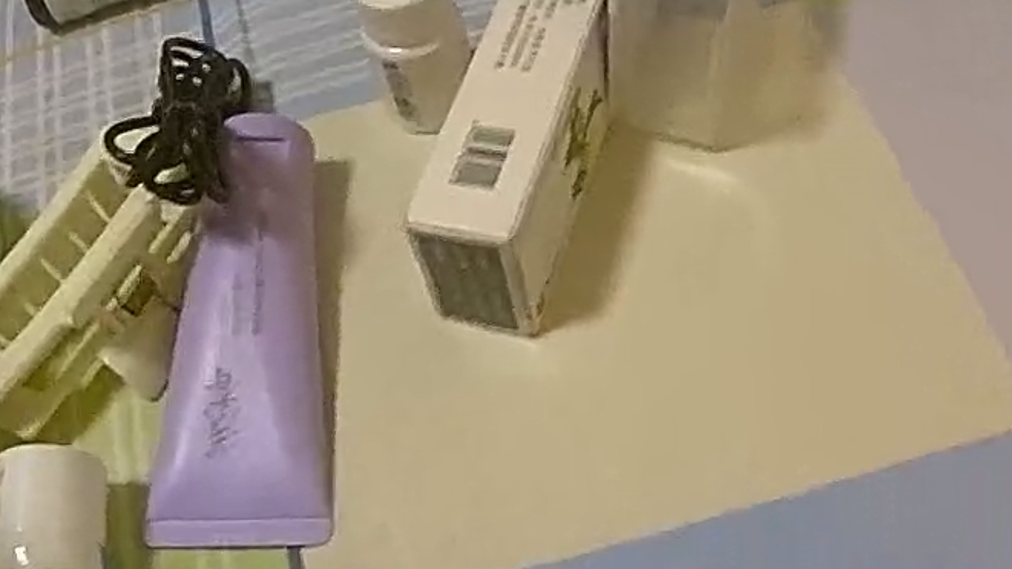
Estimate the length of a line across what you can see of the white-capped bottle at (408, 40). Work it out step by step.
Real size: about 2.5 cm
Edge pixels: (371, 54), (462, 22)
Size in the image = sqrt((462 - 371)^2 + (54 - 22)^2) = 96 px
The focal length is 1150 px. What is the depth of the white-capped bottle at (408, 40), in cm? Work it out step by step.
Depth = focal length * real size / size in the image = 1150 * 2.5 / 96 = 29.9 cm
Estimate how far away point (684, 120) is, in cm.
28.1
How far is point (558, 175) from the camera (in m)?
0.262
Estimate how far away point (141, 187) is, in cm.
29.0
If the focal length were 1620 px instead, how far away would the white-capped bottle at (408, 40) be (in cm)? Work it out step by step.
Depth = focal length * real size / size in the image = 1620 * 2.5 / 96 = 42.2 cm
